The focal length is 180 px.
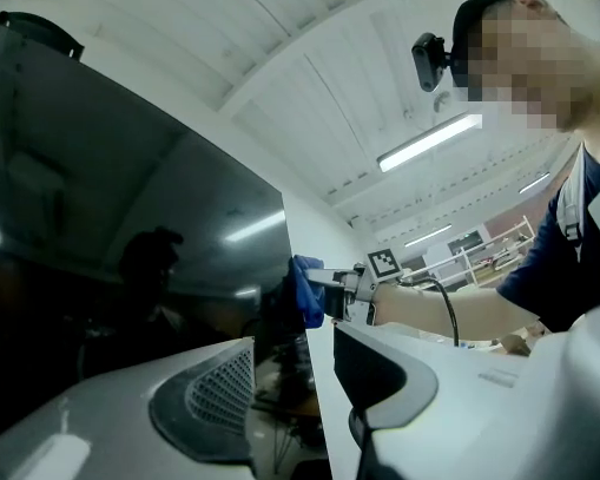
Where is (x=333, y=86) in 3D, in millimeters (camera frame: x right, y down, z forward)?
(263, -1190, 1126)

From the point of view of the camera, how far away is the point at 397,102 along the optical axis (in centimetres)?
126.8

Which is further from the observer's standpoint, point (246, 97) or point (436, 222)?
point (436, 222)

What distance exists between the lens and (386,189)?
2.460m

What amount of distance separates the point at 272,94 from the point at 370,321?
1.533 meters

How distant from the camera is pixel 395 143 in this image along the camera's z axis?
1712 millimetres

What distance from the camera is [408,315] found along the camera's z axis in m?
0.273

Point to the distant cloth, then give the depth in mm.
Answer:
[304, 290], 310 mm

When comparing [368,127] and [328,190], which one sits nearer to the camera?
[368,127]

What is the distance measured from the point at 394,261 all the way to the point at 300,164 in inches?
68.77

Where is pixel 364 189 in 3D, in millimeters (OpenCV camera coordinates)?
(809, -633, 2116)

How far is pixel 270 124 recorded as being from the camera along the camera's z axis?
1.351m

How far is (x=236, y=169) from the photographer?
30.5 centimetres

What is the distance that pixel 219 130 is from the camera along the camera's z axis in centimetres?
98.9

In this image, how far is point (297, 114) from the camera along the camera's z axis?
1.315 meters

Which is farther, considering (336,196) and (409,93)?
(336,196)

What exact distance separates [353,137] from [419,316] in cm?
179.7

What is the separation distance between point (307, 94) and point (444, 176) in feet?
8.391
